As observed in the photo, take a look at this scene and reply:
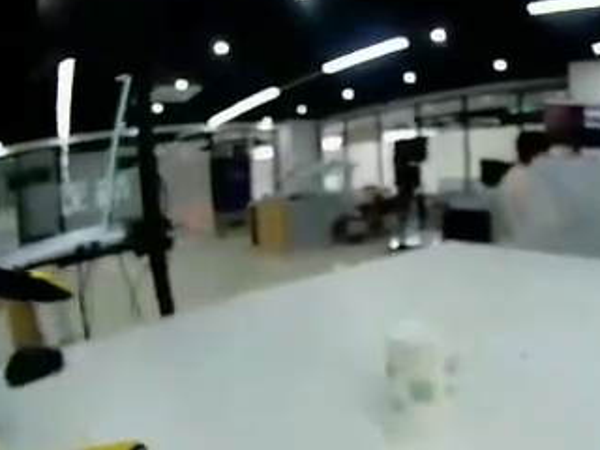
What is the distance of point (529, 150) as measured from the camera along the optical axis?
198.6 centimetres

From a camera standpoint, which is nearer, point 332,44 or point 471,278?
point 471,278

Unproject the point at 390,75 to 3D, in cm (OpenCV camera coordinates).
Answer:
(129.1, -230.3, 565.4)

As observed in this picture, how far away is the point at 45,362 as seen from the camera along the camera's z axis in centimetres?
43.8

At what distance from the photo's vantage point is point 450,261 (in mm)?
859

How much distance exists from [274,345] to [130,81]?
1.587 feet

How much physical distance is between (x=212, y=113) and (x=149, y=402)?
6175 millimetres

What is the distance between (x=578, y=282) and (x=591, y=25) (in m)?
4.547

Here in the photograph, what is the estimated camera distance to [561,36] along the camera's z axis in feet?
12.101

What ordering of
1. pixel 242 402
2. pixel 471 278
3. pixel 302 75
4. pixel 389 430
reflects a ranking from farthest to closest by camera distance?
1. pixel 302 75
2. pixel 471 278
3. pixel 242 402
4. pixel 389 430

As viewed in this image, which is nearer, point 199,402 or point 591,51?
point 199,402

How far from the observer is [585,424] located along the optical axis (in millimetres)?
219

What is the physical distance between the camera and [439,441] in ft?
0.813

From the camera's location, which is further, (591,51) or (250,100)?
(250,100)

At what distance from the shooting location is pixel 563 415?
240 mm

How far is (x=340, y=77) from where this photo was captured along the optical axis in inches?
228.35

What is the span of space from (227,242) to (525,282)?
5.766 m

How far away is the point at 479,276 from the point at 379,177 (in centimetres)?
525.6

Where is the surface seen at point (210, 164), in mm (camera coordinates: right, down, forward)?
(-1403, -963, 6076)

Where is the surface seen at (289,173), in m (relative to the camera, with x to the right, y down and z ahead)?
(-0.160, -0.754, 5.793)

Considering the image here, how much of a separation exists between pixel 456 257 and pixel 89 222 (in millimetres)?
6201

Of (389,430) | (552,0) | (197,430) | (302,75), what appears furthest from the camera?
(302,75)

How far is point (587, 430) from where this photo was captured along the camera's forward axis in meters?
0.212
